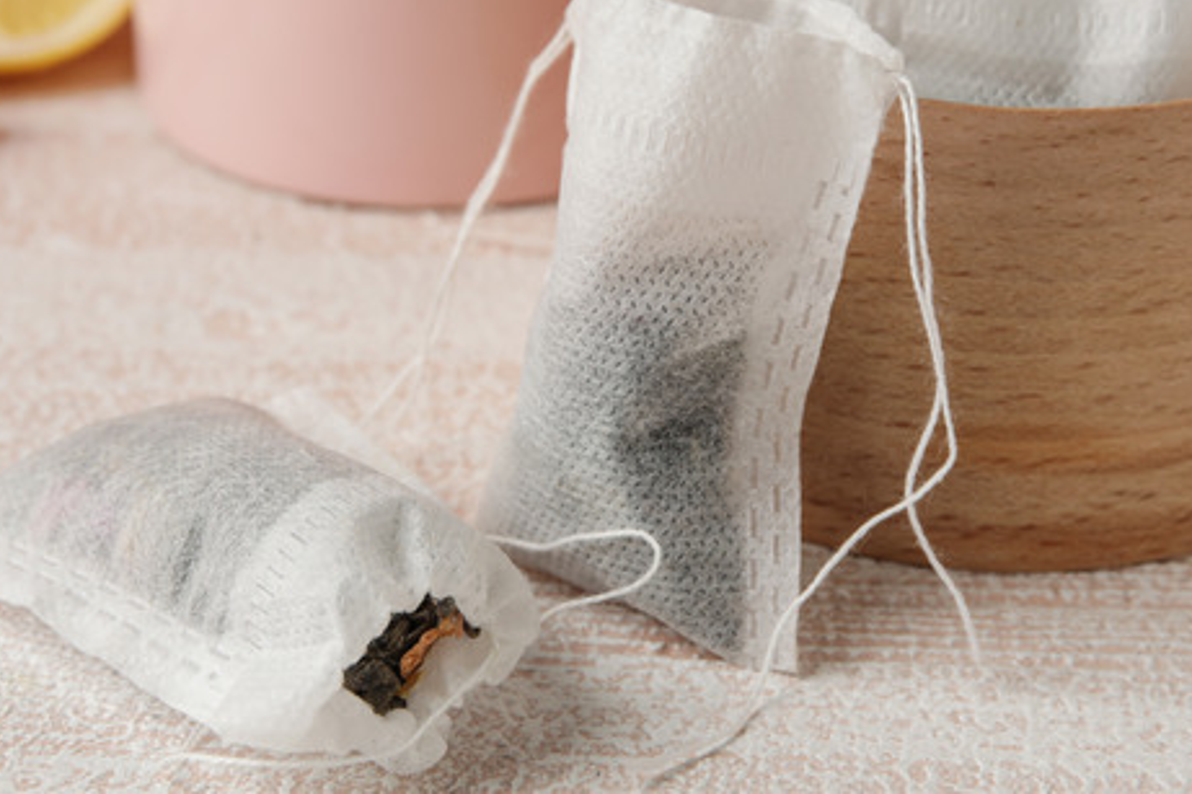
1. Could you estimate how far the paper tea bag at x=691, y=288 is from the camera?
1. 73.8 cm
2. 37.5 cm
2.
